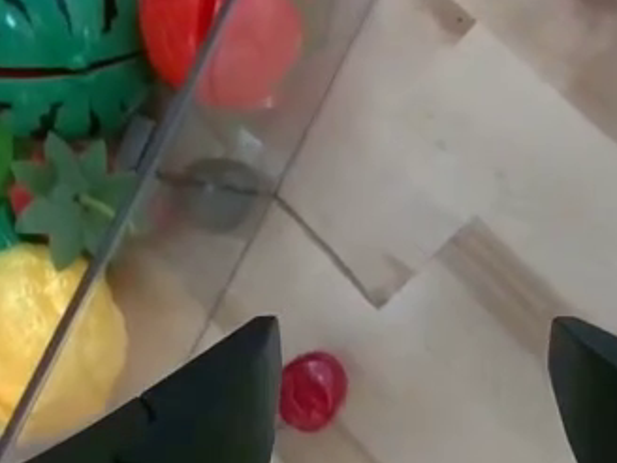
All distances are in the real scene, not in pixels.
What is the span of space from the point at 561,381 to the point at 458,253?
0.091 metres

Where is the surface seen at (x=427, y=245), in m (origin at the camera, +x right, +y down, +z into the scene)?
(0.038, 0.004, 0.191)

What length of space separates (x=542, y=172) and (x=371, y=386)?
0.281 ft

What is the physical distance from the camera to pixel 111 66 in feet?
0.575

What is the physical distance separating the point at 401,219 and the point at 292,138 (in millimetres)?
47

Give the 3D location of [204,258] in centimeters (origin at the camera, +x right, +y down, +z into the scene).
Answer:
(-3.5, 0.9, 21.5)

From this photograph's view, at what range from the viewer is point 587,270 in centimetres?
17.5

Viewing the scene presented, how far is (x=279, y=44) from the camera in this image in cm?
16.5

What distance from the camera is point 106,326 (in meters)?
0.190

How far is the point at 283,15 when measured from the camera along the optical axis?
0.162 meters

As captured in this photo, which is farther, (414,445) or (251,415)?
(414,445)

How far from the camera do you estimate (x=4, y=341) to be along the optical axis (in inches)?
7.19

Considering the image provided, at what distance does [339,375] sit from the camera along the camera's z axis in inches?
7.33

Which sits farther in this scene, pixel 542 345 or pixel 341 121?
pixel 341 121

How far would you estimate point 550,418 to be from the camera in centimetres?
17.4

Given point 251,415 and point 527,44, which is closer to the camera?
point 251,415

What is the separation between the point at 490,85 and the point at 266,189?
81 millimetres

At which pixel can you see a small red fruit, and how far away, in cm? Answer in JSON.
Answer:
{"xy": [315, 390], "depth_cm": 18.1}
